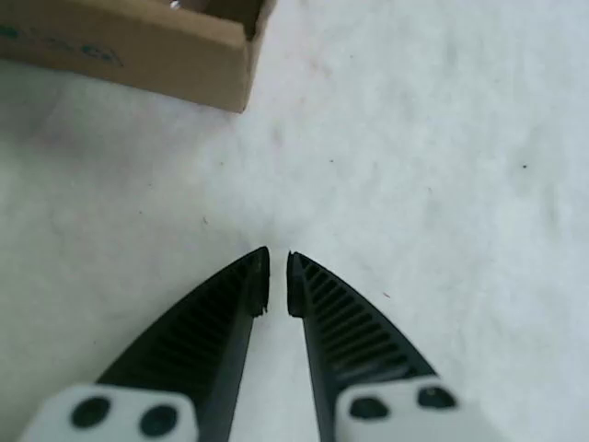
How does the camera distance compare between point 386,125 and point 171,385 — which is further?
point 386,125

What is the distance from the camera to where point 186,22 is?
0.10 m

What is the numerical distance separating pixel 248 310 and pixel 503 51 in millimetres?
158

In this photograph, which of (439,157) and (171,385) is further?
(439,157)

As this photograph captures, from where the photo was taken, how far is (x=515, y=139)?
18.1 cm

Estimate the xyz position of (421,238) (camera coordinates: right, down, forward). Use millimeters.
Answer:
(49, 7, 170)

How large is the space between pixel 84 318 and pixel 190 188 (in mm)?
59

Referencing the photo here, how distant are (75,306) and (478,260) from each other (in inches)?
6.16

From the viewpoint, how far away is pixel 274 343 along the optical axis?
15.4cm

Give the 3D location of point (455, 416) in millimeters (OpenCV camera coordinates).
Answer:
(28, 36, 78)

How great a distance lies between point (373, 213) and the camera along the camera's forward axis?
168 millimetres

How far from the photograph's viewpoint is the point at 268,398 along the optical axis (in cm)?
15.2

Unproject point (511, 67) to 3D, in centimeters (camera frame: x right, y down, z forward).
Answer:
(9.2, -6.7, 18.3)

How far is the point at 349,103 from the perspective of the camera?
17.0cm

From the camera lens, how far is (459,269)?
6.77 inches

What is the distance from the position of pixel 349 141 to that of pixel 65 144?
0.350 ft

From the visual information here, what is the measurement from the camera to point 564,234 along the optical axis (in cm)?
18.1

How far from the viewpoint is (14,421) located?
0.463 feet

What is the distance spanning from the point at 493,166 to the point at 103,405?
16.6 centimetres

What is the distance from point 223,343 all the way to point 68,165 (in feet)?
0.32
